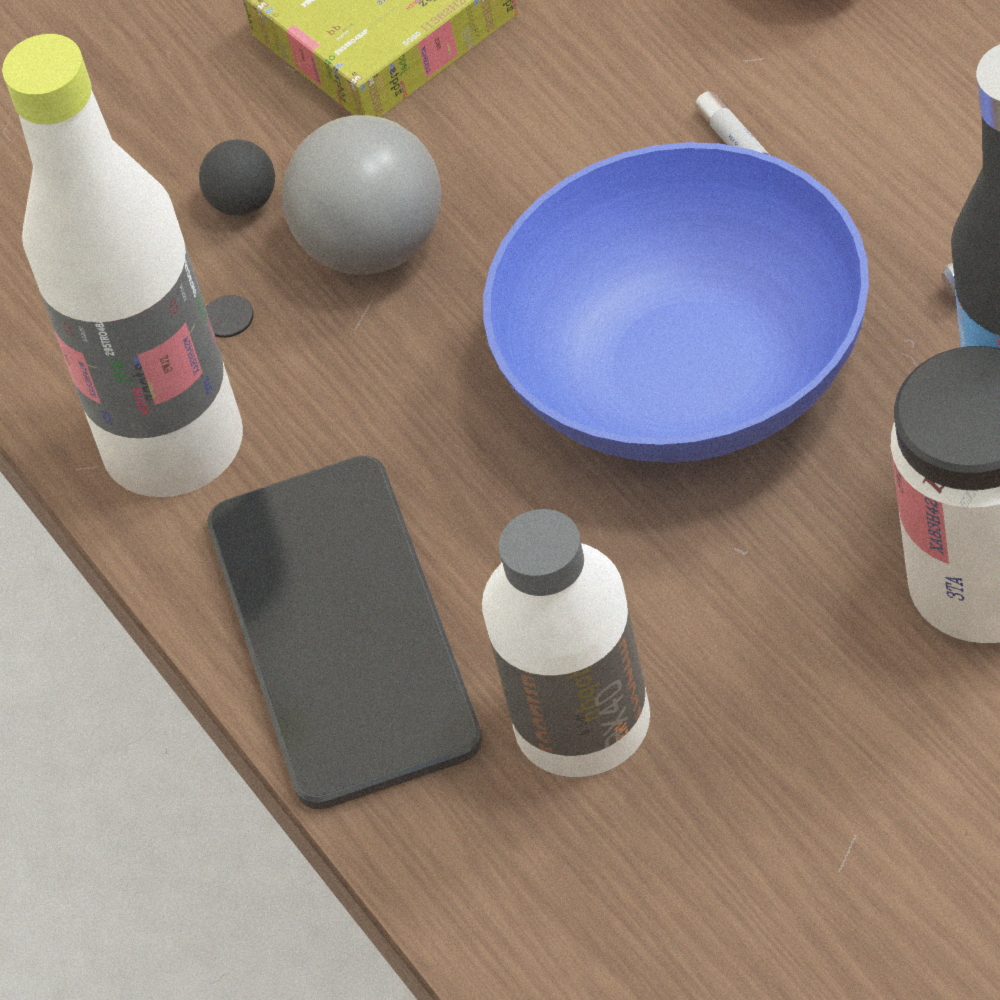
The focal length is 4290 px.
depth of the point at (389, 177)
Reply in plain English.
I'd estimate 176 centimeters.
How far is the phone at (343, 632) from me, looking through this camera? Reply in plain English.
169 centimeters from the camera.
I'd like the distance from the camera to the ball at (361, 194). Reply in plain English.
176 centimeters from the camera.
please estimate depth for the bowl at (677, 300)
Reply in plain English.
I'd say 177 centimeters.
